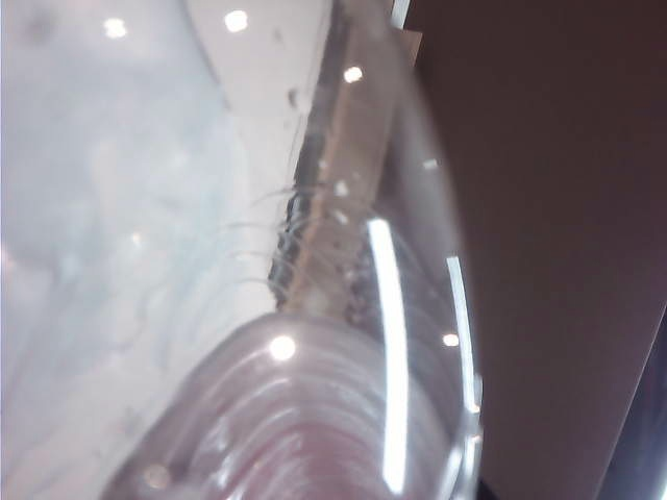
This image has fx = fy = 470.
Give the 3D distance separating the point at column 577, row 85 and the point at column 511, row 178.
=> 9.7cm
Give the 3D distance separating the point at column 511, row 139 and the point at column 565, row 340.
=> 19.7cm
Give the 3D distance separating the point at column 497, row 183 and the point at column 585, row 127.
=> 8.9cm
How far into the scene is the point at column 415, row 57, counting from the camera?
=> 49.7cm
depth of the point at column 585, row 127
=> 41.4cm
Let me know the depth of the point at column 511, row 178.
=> 45.8cm
